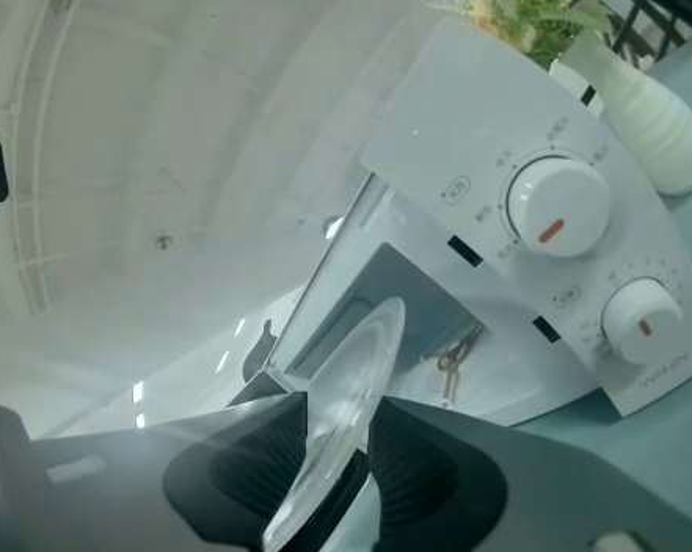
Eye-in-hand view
Report the depth value at the control knobs seen at (557,209). Give it in cm. Round it. Answer in a sentence.

From the viewpoint of this photo, the control knobs seen at (557,209) are 7 cm away.

If you measured straight from the spot at (476,334) to the control knobs seen at (557,209) with a ruler, what would you get? Give it in cm. Round it. Answer in a sentence.

Measured in 3D, the distance from the spot at (476,334) to the control knobs seen at (557,209) is 27 cm.

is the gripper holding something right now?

Yes, a clear dish-like item.

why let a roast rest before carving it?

Resting lets the juices settle back into the meat, so less runs out when you slice it.

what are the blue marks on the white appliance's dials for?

The marks on the dials are orange-red, not blue.

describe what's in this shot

A dark two-fingered gripper holds a clear, round dish-like item in front of a white appliance with two dials, with a white ribbed vase and some flowers off to the side.

